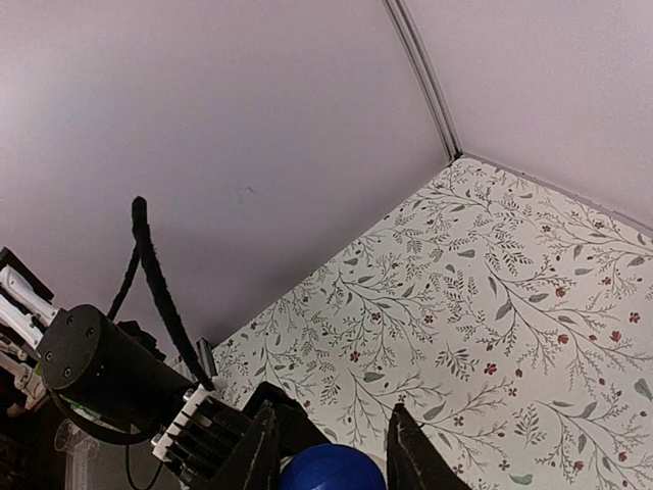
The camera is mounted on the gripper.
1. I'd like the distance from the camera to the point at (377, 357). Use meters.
0.50
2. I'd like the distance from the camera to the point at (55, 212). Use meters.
0.49
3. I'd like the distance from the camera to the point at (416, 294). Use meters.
0.54
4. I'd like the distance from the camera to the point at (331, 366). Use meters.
0.52
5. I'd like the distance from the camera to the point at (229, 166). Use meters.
0.61
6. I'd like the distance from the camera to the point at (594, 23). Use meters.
0.29
